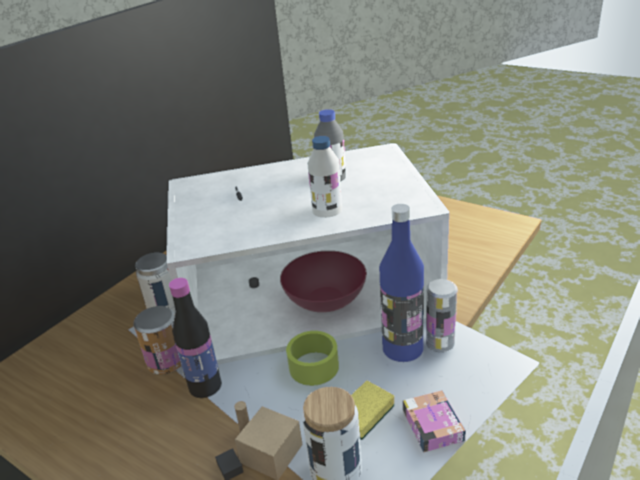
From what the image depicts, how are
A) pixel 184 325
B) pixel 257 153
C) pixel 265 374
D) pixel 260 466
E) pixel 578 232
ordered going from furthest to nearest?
1. pixel 578 232
2. pixel 257 153
3. pixel 265 374
4. pixel 184 325
5. pixel 260 466

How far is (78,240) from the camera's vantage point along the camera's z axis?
1.300 metres

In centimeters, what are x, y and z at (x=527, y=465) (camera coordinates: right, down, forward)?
(66.0, 71.7, 193.6)

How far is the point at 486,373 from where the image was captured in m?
1.065

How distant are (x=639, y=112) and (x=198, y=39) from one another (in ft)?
12.193

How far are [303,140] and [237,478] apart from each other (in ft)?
11.487

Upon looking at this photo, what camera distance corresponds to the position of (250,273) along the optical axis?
1361 millimetres

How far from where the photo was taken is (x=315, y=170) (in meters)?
1.040

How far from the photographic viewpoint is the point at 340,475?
34.13 inches

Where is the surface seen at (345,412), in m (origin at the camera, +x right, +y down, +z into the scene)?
(0.035, 0.235, 0.831)

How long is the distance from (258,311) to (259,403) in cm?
23.7

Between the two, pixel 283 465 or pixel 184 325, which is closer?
pixel 283 465

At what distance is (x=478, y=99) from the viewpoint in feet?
15.213

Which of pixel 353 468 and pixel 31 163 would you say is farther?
pixel 31 163

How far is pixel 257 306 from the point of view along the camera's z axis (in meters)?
1.259

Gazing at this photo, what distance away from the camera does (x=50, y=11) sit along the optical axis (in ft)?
11.774

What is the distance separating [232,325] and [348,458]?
0.440m
